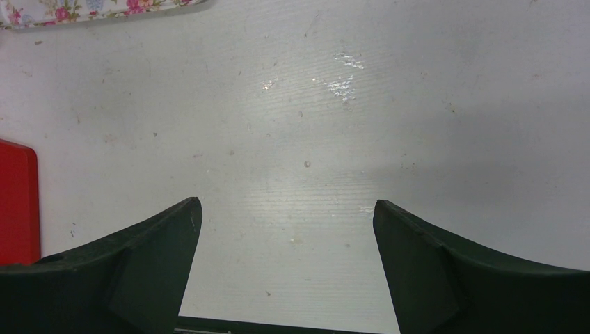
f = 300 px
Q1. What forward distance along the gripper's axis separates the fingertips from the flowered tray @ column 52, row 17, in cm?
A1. 26.0 centimetres

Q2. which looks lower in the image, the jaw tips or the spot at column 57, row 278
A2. the spot at column 57, row 278

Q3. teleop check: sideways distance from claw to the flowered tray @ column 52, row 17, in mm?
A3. left 264 millimetres

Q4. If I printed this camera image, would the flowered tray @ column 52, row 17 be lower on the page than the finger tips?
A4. no

